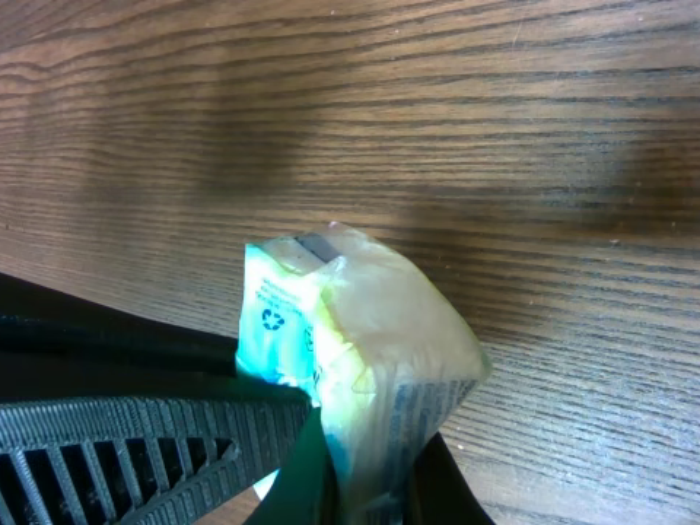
Prompt: How far off is the surface at x=582, y=299 from whoever took this picture? Reply in plain English.
Response: I'd say 4.8 inches.

Prompt: How far off is the surface at x=247, y=178 from whoever took this picture? Reply in plain English.
Response: I'd say 7.2 inches.

Prompt: How far off is the surface at x=76, y=311 from whoever took this picture? Reply in plain English.
Response: I'd say 3.9 inches.

Prompt: How far off is the surface at x=559, y=320 from whoever took this picture? Reply in plain English.
Response: I'd say 5.0 inches.

